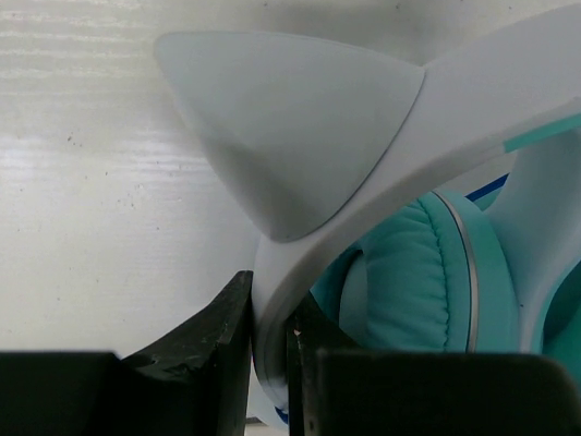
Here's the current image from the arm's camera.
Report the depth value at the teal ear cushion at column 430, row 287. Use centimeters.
roughly 9.9 cm
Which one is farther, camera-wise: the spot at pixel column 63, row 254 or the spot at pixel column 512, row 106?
the spot at pixel column 63, row 254
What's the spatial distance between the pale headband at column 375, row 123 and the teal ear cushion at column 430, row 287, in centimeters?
roughly 4.1 cm
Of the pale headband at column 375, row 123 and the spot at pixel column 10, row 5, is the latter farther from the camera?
yes
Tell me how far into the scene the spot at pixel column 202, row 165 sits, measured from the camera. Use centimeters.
roughly 18.2 cm
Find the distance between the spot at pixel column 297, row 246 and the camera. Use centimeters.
roughly 9.1 cm
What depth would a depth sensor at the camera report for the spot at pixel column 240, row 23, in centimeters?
roughly 15.5 cm
